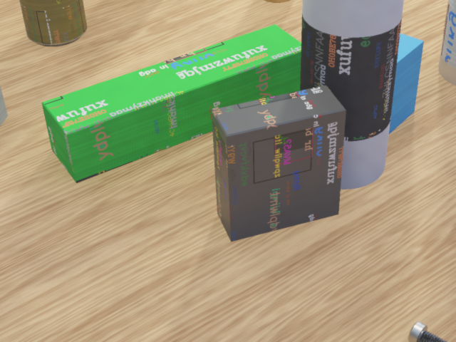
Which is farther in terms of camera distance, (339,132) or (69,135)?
(69,135)

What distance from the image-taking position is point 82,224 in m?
0.521

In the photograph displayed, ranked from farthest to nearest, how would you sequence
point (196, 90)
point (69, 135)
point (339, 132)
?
point (196, 90) → point (69, 135) → point (339, 132)

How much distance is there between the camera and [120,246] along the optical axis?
19.81 inches

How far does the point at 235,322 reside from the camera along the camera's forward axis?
17.82 inches

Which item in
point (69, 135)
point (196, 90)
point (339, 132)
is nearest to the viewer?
point (339, 132)

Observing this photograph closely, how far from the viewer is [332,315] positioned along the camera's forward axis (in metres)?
0.454

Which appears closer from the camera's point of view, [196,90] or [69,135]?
[69,135]

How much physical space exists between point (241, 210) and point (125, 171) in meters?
0.111

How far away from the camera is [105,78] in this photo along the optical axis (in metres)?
0.658

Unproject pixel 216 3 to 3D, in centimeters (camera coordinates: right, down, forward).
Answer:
(-1.1, -15.6, 75.2)

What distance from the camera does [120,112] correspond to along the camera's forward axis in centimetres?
54.3

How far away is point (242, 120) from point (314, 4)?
0.262 ft

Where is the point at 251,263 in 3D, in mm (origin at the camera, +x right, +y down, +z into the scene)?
(14, 56, 488)

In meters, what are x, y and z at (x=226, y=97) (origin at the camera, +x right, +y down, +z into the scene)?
(-0.001, -0.053, 0.584)

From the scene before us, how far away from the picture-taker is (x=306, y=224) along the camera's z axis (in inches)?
20.22

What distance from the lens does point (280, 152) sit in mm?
471

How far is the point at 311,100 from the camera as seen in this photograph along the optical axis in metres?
0.475

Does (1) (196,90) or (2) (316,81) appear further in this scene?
(1) (196,90)

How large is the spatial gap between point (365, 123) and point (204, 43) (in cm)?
23.1

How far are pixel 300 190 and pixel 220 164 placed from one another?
0.174 ft

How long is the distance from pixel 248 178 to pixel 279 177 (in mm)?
20

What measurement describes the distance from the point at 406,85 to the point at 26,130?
28.1cm
